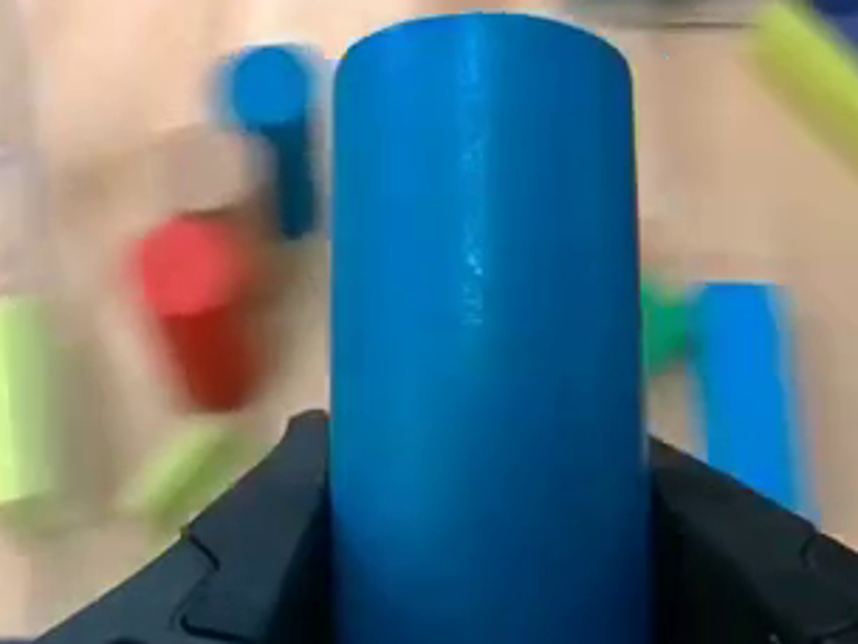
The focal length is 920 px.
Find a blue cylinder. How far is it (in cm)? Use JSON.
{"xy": [492, 481], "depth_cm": 7.6}
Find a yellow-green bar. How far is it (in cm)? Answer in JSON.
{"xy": [842, 94], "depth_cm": 31.4}
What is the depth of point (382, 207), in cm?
8.4
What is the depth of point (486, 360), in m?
0.078
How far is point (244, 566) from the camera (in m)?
0.069
